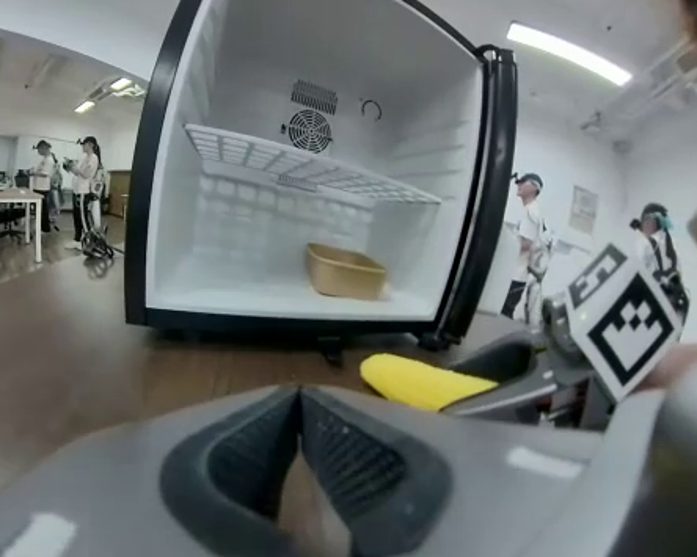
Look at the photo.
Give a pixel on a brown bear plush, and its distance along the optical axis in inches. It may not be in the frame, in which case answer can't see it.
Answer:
can't see it
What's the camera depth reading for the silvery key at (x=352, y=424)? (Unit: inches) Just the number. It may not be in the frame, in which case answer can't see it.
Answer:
can't see it
